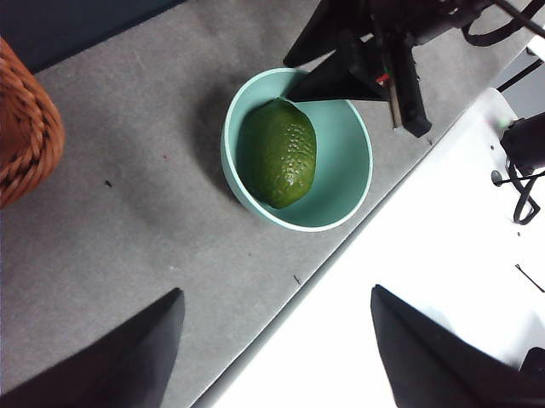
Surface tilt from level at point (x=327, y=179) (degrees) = 64
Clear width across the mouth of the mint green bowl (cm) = 11.3
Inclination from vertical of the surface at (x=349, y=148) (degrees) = 20
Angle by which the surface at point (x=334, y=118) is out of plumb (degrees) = 17
